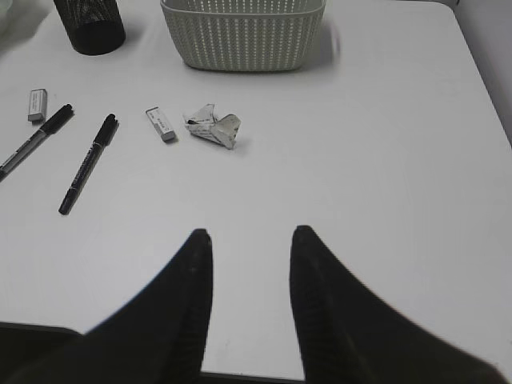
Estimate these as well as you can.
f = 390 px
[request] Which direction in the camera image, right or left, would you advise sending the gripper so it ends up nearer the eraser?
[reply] left
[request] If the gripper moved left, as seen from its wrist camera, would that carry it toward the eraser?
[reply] yes
